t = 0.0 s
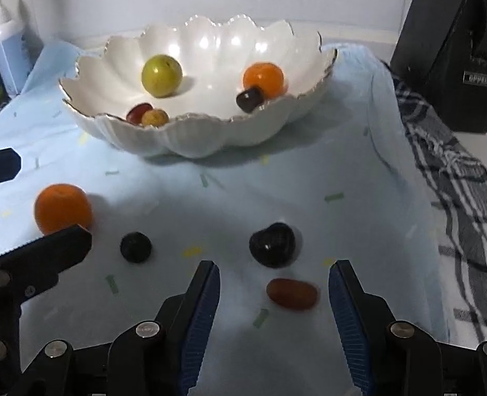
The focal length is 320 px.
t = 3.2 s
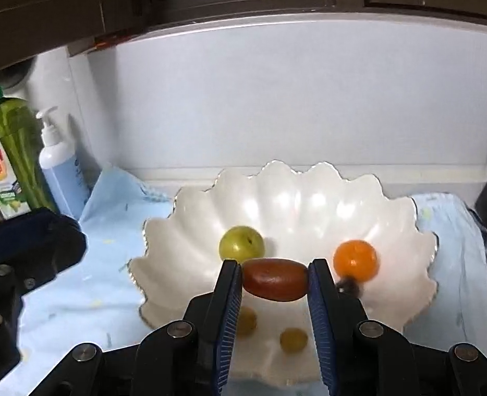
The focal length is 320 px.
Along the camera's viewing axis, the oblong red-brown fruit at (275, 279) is 0.118 metres out.
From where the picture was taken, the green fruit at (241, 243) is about 0.318 metres away.
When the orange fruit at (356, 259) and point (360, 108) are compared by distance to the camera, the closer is the orange fruit at (356, 259).
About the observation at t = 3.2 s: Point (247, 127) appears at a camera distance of 0.401 metres.
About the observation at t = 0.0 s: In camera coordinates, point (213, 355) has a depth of 0.159 metres.
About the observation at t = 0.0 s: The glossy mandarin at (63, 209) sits 0.202 metres from the camera.
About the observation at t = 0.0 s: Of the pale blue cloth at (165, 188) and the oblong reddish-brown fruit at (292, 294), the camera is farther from the pale blue cloth.
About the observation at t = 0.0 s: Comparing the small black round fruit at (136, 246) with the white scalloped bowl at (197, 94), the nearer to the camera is the small black round fruit.
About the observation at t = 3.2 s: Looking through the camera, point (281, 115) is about 0.383 metres away.
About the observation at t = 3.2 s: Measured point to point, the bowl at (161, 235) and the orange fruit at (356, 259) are 0.200 metres apart.
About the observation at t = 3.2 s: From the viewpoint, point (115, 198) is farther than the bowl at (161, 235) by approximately 0.137 metres.
